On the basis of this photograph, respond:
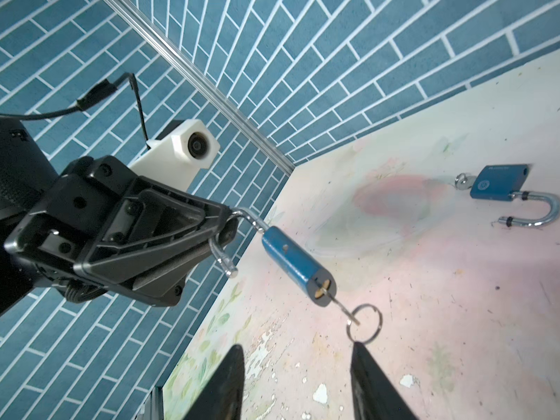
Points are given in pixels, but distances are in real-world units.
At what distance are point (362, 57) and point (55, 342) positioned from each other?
0.870 metres

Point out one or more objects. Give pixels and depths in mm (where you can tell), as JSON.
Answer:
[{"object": "key", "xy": [342, 308]}, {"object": "held padlock", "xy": [293, 261], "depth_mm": 108}]

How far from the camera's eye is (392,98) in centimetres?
45.8

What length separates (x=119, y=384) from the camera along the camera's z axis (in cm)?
61.0

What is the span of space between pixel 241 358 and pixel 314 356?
244mm

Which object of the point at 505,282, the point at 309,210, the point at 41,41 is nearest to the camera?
the point at 505,282

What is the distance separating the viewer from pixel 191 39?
64.4 centimetres

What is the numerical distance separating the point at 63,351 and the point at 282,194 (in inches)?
25.68

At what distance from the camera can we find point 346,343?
0.872ft

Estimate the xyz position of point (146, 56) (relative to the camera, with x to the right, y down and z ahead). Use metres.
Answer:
(-0.365, -0.396, 0.695)

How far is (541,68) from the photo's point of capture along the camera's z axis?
0.921ft

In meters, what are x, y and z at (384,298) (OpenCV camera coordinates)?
(0.121, 0.095, 0.262)

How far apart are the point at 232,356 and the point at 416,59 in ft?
1.560

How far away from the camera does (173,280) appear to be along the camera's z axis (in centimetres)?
14.1

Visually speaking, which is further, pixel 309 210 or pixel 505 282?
pixel 309 210

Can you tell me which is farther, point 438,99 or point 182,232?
point 438,99

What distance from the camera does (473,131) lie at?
12.00 inches

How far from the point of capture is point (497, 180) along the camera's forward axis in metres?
0.226
